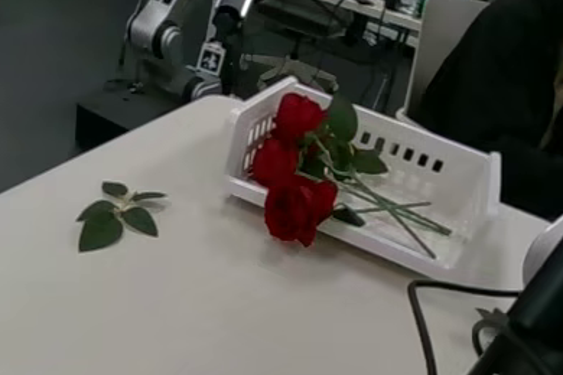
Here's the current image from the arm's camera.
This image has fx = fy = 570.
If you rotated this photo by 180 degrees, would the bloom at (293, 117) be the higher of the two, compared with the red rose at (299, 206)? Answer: no
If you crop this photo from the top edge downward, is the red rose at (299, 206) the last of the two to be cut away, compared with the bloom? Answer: yes
